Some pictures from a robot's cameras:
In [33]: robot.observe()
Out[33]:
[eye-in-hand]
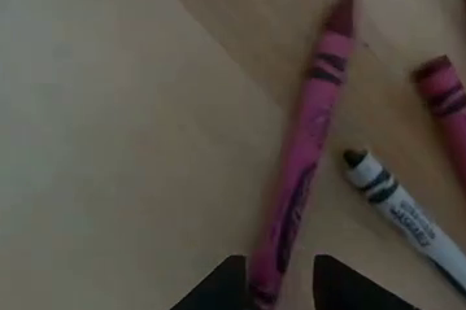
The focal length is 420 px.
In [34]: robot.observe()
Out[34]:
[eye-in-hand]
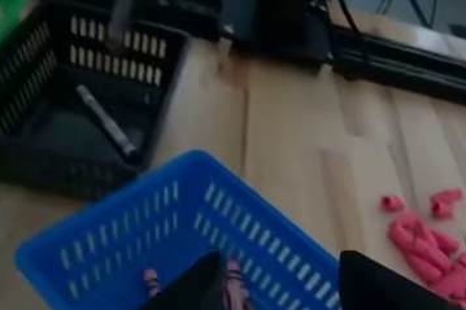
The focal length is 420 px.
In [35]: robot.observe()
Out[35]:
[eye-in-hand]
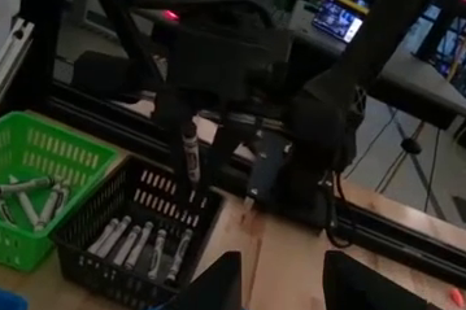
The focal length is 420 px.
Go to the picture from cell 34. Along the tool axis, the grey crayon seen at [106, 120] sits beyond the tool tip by 21.1 cm.
